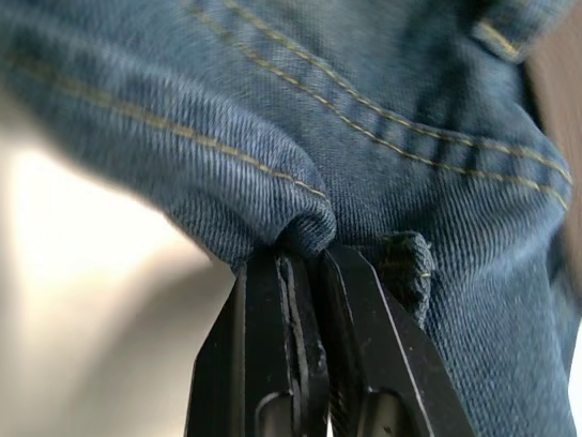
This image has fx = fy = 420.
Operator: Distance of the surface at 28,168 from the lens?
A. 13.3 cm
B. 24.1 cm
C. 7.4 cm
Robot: C.
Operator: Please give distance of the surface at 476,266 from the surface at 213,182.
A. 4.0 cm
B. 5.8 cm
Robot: B.
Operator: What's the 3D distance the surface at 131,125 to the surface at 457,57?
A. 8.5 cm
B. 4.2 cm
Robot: A.
